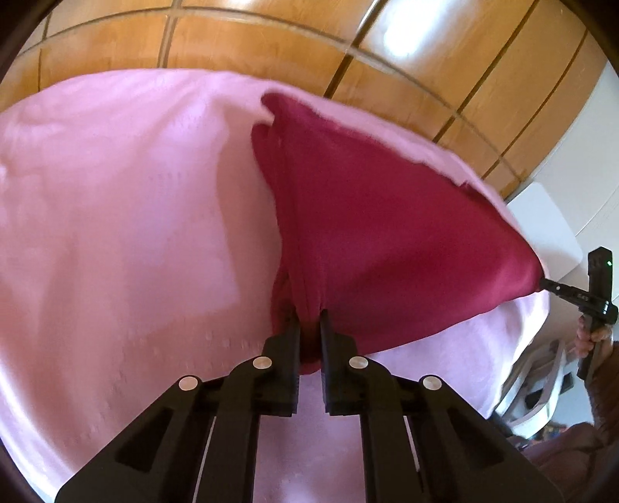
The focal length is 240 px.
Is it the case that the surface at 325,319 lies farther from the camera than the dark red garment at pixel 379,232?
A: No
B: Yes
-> A: No
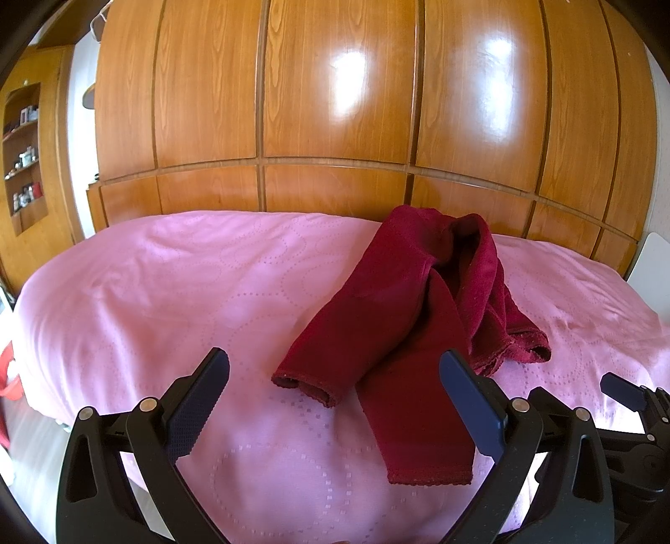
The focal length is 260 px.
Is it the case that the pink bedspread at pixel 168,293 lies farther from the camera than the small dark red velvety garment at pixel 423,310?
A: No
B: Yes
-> B: Yes
